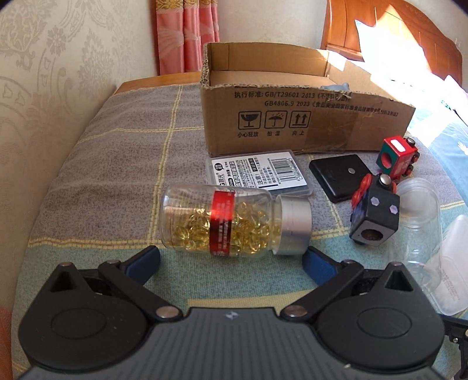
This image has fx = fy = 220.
[request] With respect to the camera, is the pill bottle moved farther or closer when it's brought to the cardboard box near (292, 122)?
[a] farther [b] closer
[reply] a
[request] Image-space vertical direction of the cardboard box near (292, 122) relative to the pill bottle: up or down?
[a] up [b] down
[reply] a
[request] Is the 5.6cm opening of the gripper too small for the pill bottle?
[a] Yes [b] No
[reply] b
